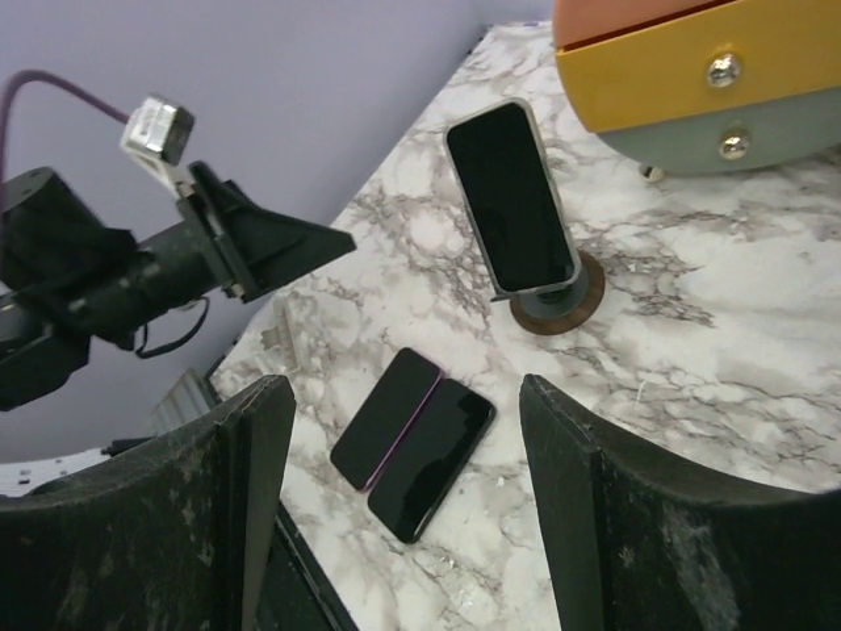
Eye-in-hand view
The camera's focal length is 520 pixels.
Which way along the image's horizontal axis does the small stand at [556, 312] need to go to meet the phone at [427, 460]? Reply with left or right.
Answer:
left
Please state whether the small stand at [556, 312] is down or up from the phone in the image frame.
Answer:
up
